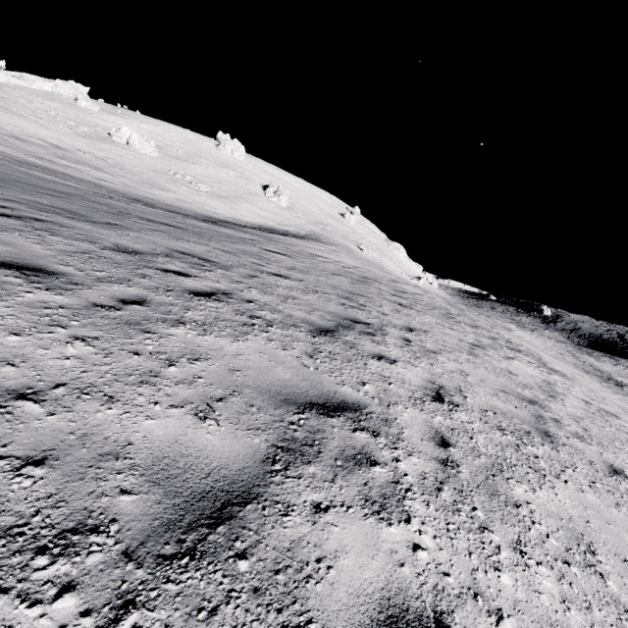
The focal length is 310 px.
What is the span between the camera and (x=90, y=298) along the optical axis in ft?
12.1

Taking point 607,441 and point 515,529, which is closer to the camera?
point 515,529

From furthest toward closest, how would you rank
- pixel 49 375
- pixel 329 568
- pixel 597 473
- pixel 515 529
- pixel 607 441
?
pixel 607 441 > pixel 597 473 > pixel 515 529 > pixel 49 375 > pixel 329 568

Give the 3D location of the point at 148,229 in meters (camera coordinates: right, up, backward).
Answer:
(-5.01, 2.57, -9.52)

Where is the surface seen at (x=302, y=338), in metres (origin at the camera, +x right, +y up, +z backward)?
(-0.18, -0.38, -4.99)

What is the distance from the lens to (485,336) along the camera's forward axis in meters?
14.7

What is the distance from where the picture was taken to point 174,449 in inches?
82.9

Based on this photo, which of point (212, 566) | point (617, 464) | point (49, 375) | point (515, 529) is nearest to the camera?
point (212, 566)

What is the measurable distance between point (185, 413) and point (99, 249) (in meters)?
4.61

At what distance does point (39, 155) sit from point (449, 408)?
40.3m

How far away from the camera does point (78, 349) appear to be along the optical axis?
8.96 ft

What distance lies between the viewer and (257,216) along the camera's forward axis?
48250mm

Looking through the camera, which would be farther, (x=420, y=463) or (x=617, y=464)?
(x=617, y=464)

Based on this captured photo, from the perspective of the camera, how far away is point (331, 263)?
18.3 m

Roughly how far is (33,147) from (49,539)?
43342mm

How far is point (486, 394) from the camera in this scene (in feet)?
19.8

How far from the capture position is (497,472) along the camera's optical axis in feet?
11.3

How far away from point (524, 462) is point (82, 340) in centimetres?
517

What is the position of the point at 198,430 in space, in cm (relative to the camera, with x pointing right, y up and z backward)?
(-86, -87, -235)

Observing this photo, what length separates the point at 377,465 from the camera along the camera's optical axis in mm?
2709

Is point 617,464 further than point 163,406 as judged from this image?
Yes

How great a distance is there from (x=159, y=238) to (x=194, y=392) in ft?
23.0

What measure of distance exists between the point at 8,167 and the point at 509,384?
72.5ft
